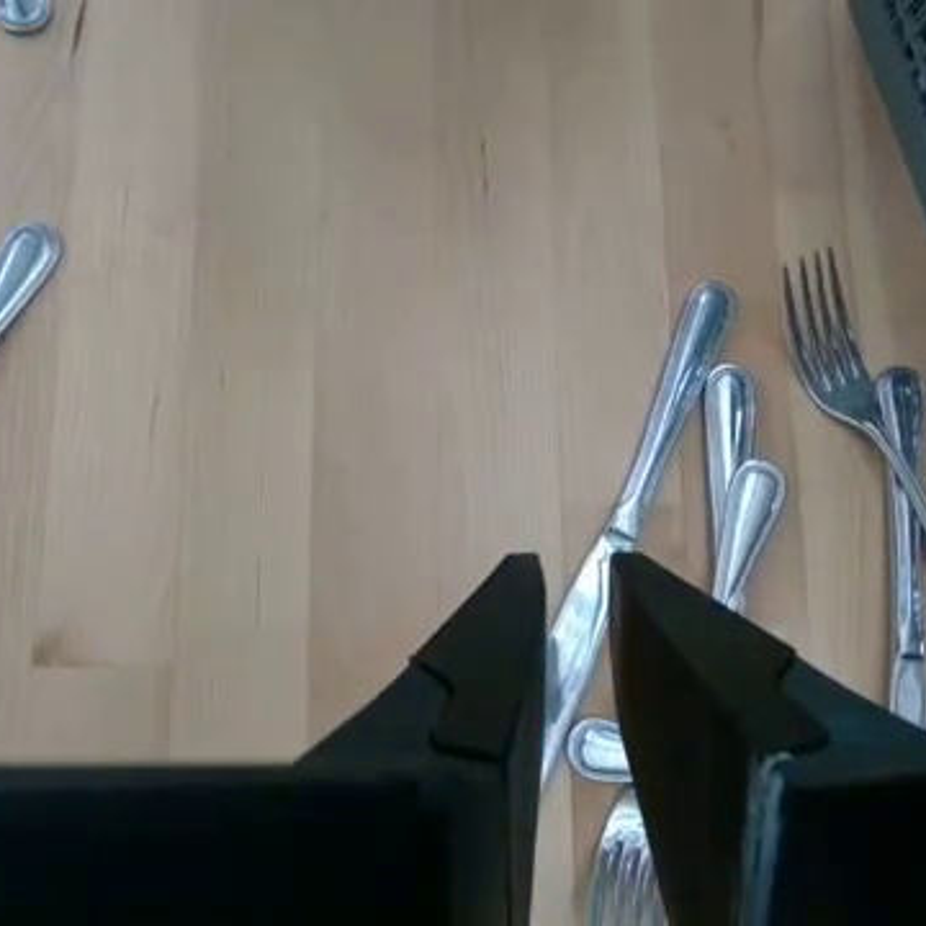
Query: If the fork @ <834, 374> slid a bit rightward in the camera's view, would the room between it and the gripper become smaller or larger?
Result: larger
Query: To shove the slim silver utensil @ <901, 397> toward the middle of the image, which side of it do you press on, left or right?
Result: right
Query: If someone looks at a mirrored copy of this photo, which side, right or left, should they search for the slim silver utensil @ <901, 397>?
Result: left
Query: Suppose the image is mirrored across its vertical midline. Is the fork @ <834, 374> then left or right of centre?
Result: left
